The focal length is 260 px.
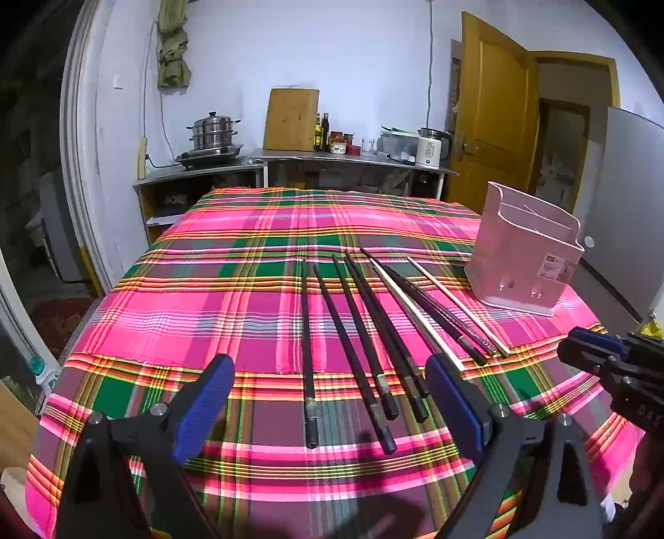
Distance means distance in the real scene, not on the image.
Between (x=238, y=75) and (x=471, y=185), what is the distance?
171.3 centimetres

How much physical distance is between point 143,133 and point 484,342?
5.293 ft

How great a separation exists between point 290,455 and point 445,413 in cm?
10.6

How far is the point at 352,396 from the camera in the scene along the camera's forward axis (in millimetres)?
179

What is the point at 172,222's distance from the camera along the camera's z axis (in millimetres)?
1220

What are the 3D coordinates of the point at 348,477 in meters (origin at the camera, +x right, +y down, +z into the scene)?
(0.013, 0.120, 0.127)

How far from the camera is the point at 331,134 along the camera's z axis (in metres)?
1.452

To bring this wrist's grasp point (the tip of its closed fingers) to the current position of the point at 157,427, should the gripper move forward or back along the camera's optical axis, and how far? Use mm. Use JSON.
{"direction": "back", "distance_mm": 74}

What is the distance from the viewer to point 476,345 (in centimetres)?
22.0

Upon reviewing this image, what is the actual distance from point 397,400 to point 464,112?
5.635ft

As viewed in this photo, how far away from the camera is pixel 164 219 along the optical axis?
47.82 inches

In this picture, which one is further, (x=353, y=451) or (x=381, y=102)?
(x=381, y=102)

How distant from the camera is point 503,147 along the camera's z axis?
1.299 m

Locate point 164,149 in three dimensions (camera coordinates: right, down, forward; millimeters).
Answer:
(-1051, -877, 1220)

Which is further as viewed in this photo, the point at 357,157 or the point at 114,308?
the point at 357,157

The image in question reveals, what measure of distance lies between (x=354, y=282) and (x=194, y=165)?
1240 mm

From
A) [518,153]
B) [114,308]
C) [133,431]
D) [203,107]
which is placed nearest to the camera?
[133,431]

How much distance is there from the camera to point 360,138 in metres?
1.515

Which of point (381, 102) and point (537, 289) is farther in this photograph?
point (381, 102)

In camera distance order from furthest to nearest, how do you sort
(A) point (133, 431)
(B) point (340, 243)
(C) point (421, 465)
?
(B) point (340, 243)
(C) point (421, 465)
(A) point (133, 431)

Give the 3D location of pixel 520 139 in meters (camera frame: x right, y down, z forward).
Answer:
(1.437, -1.089, 1.266)

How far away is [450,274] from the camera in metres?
0.334

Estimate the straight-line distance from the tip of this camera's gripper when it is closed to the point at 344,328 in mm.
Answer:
108

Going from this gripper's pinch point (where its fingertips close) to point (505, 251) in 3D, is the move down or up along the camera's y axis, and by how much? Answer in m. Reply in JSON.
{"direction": "up", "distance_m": 0.074}

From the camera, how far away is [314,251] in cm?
35.5

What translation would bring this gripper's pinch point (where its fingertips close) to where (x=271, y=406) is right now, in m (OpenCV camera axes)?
(-0.040, 0.052, 0.036)

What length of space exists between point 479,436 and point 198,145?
154.8 cm
